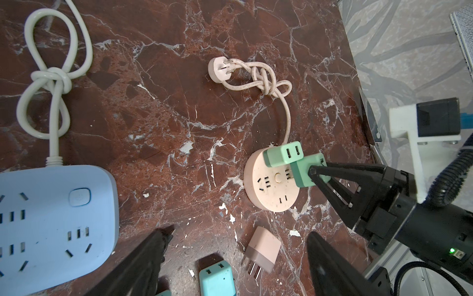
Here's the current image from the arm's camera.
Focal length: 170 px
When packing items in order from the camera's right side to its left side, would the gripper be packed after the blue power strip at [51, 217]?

no

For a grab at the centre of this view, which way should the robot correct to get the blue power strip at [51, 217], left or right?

left

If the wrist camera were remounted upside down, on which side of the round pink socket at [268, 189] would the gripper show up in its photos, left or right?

right

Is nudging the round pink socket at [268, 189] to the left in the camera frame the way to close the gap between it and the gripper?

yes

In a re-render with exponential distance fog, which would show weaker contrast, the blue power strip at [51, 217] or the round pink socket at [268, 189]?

the round pink socket

